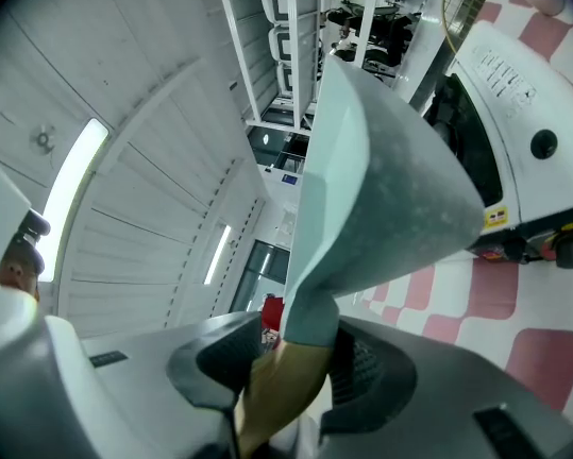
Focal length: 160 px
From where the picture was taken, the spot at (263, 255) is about five hundred fourteen centimetres away.
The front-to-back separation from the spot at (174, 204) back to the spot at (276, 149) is three hundred fifty-seven centimetres.
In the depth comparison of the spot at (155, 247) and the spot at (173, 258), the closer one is the spot at (155, 247).
